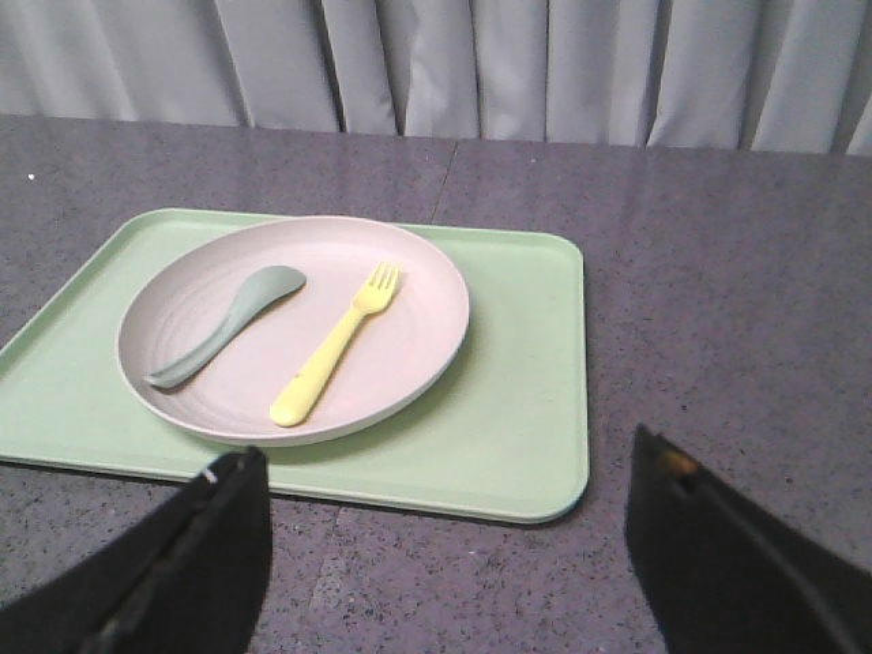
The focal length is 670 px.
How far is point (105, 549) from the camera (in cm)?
8.3
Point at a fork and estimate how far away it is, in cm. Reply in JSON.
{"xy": [301, 394], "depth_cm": 40.7}
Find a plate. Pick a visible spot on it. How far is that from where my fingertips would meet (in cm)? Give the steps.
Where the fingertips would meet: pixel (448, 495), depth ≈ 11.7 cm
Plate: pixel (403, 346), depth ≈ 45.2 cm
Forward = object depth - fingertip depth = 45.2 - 11.7 = 33.5 cm
Right of the fingertips ≈ -2.2 cm
Down from the fingertips ≈ -0.8 cm
Distance = sqrt(forward^2 + right^2 + down^2) = sqrt(33.5^2 + (-2.2)^2 + (-0.8)^2) = 33.6 cm
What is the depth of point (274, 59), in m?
0.69
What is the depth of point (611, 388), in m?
0.42
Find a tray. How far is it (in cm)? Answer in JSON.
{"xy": [488, 446], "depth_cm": 38.4}
